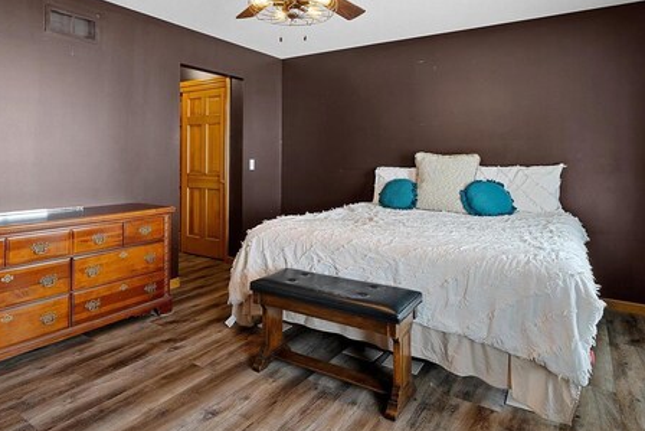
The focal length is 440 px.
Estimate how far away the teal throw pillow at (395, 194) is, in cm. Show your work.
Edge pixels: (378, 194), (417, 194)
Physical span ≈ 35.6 cm
Span in the image = 417 - 378 = 39 px
Depth = focal length × physical span / span in the image = 440 × 35.6 / 39 = 401.6 cm
